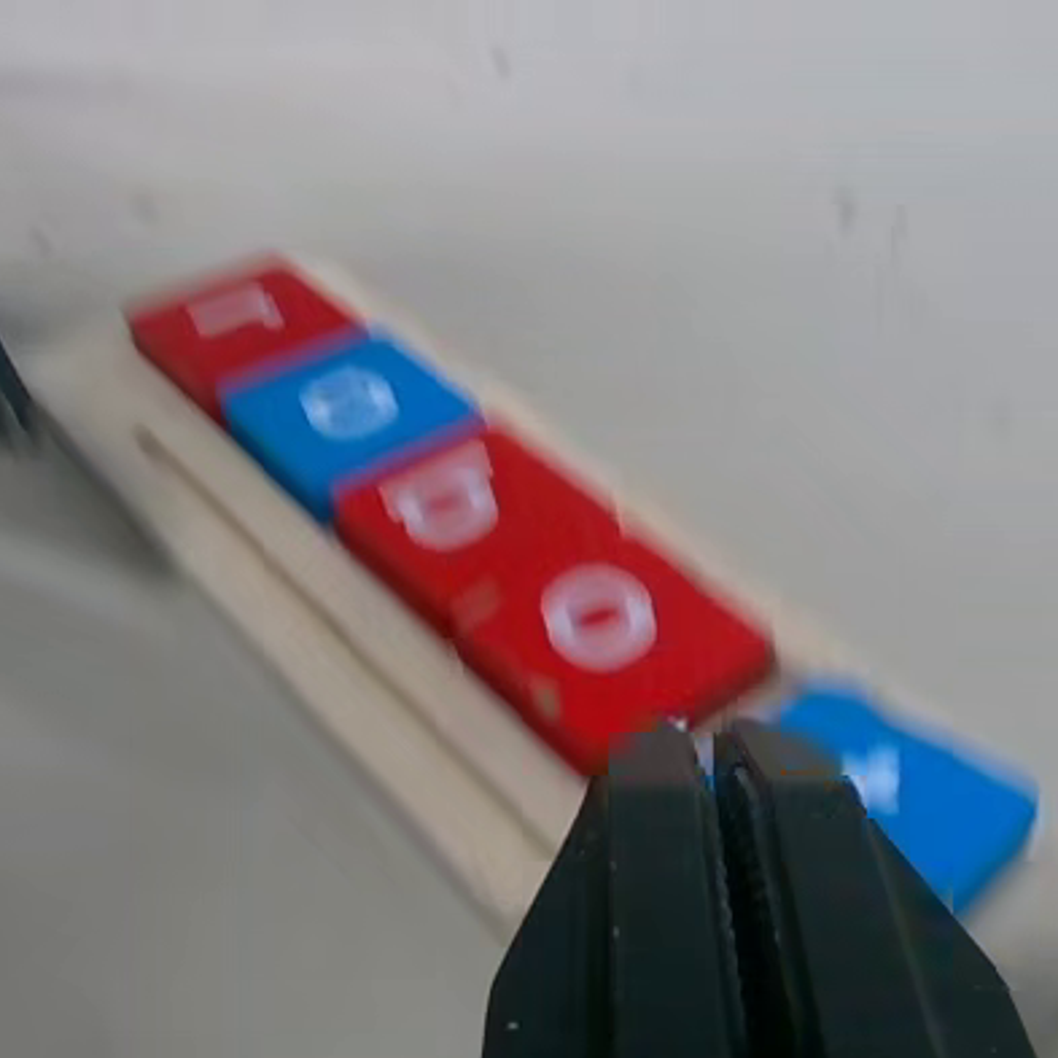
the red tile at pixel 467,512_width: 31 millimeters
the red tile at pixel 467,512 observed depth: 153 millimeters
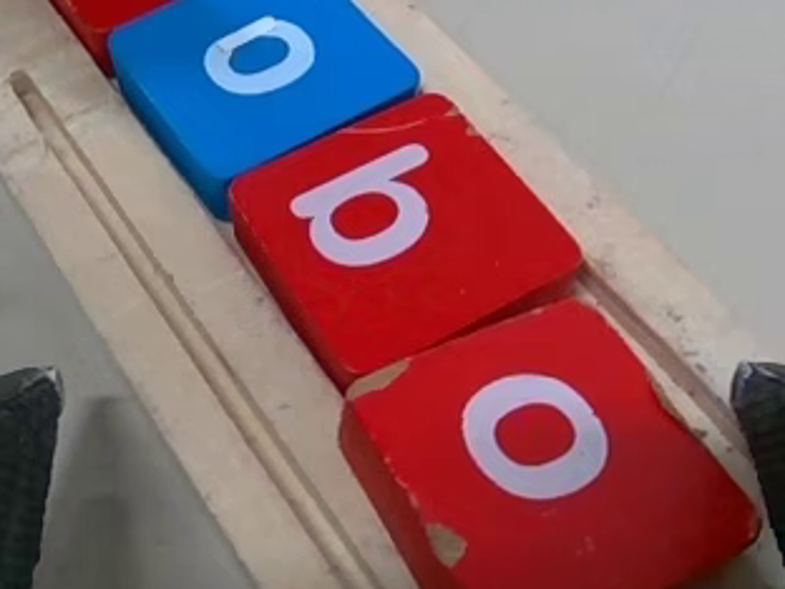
the blue tile at pixel 267,59 observed depth: 128 millimeters
